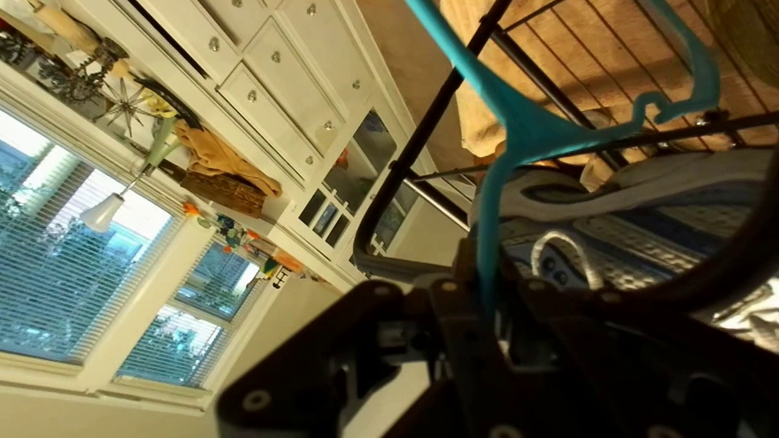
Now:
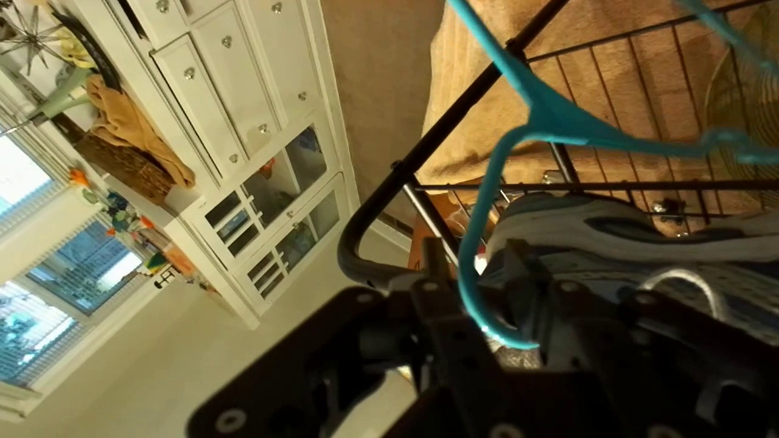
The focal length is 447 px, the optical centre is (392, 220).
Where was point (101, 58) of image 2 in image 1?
[179, 106]
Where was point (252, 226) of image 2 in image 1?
[342, 216]
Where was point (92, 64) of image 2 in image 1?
[175, 112]
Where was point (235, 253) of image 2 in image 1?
[333, 244]
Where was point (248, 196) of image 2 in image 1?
[330, 190]
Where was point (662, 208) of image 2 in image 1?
[705, 121]
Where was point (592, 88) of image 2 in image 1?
[596, 25]
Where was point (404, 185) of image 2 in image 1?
[403, 180]
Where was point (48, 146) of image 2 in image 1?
[161, 189]
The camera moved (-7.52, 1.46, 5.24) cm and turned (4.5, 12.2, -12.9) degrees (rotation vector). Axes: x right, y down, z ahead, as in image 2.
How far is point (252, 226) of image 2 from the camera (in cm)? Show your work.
Same point in image 1: (342, 216)
Lens distortion: small
Without the rotation = (342, 216) rotated by (-4.5, -12.2, 12.9) degrees = (241, 229)
Parallax in x = 241 - 252 = -11 px
Pixels from centre = 241 - 392 = -151 px
Depth = (focal length * move right - pixels from centre * move ahead) / parallax = (447 * (-7.52) - (-151) * 5.24) / (-11) = (-3361.44 - (-791.24)) / (-11) = -2570.2 / (-11) = 233.7 cm
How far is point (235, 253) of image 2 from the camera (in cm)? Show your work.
Same point in image 1: (333, 244)
Lens distortion: small
Without the rotation = (333, 244) rotated by (-4.5, -12.2, 12.9) degrees = (224, 256)
Parallax in x = 224 - 235 = -11 px
Pixels from centre = 224 - 392 = -168 px
Depth = (focal length * move right - pixels from centre * move ahead) / parallax = (447 * (-7.52) - (-168) * 5.24) / (-11) = (-3361.44 - (-880.32)) / (-11) = -2481.12 / (-11) = 225.6 cm
